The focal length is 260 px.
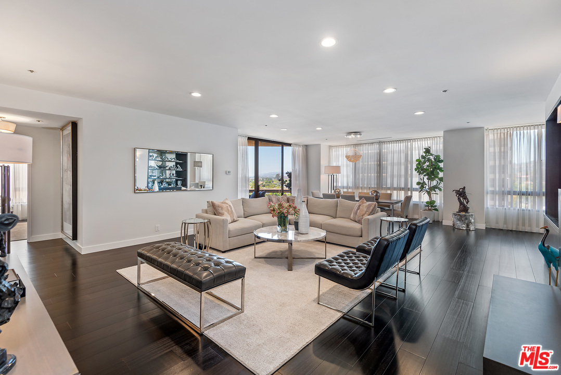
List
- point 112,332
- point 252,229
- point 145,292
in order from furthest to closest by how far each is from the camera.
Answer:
point 252,229 → point 145,292 → point 112,332

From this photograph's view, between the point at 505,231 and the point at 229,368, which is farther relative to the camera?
the point at 505,231

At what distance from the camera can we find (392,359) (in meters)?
1.93

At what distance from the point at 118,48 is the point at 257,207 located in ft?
12.8

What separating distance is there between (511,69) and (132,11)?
405 centimetres

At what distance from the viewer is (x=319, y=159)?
10.1 metres

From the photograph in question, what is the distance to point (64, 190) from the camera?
17.8 feet

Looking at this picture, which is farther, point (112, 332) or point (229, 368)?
point (112, 332)

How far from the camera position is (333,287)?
10.3 feet

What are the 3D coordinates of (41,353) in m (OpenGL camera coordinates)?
(-1.07, -0.74, -1.17)

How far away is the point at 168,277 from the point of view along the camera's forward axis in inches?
135

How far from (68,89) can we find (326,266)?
438 cm

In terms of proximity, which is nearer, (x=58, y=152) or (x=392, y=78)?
(x=392, y=78)

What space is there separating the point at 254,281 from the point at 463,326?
2184 millimetres

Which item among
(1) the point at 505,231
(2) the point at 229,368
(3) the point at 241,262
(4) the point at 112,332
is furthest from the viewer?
(1) the point at 505,231

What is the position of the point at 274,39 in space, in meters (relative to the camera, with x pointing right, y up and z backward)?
(-0.06, 1.39, -2.45)

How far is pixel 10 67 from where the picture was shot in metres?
3.07

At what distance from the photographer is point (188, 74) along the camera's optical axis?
3271 mm

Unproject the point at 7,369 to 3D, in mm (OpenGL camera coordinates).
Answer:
(-1103, -732, -1055)

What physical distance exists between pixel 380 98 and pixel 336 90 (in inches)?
34.2

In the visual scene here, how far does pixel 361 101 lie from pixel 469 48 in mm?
1943

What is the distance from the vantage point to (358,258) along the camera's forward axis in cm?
298

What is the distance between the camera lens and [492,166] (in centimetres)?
700
